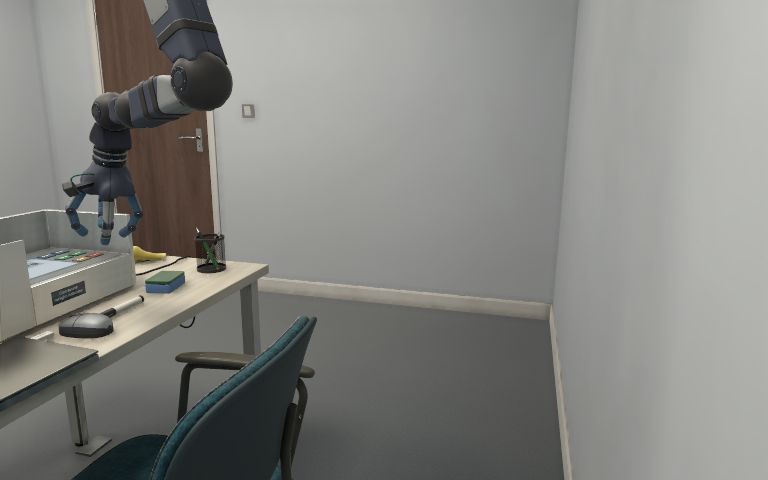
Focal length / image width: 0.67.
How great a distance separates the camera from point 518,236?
3046mm

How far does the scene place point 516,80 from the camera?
112.89 inches

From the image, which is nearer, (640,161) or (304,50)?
(640,161)

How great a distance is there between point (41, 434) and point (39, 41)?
114.59 inches

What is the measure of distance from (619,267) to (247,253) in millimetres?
2837

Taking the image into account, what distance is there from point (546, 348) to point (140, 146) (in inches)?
115.04

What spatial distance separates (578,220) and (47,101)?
145.14 inches

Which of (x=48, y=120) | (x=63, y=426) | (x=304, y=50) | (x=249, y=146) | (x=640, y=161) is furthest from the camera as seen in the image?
(x=48, y=120)

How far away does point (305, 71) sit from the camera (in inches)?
124.82

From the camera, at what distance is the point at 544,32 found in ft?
9.12

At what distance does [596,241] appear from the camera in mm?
1456

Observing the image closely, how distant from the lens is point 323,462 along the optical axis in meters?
1.79

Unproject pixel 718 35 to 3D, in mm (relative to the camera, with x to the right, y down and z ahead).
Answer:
(379, -232, 593)

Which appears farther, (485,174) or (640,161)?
(485,174)

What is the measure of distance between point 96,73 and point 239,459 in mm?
3571

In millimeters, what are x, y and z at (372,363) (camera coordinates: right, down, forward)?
(-55, 596, 2526)

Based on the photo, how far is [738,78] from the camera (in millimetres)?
527

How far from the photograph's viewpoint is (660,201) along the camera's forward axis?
2.615ft

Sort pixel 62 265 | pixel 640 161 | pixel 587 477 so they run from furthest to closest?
pixel 587 477
pixel 62 265
pixel 640 161

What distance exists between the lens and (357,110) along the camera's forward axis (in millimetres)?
3137

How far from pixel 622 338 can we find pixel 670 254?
13.35 inches

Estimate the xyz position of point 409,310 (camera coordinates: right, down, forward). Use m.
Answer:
(0.157, 0.435, 3.232)

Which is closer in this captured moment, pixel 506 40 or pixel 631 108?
pixel 631 108
